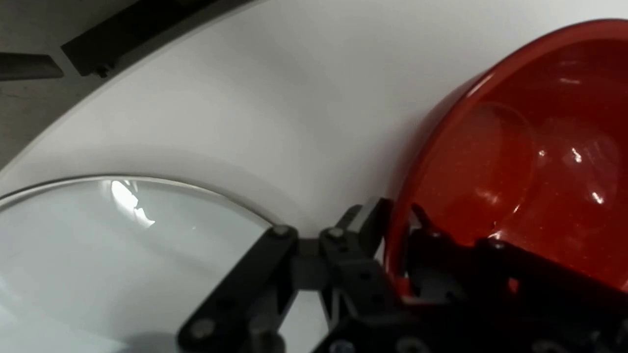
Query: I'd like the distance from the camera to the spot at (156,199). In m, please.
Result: I'd estimate 0.193m.
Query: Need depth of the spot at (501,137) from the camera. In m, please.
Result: Approximately 0.199m.
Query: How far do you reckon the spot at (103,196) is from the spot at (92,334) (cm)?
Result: It comes to 8.9cm.
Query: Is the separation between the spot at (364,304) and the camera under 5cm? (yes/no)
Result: no
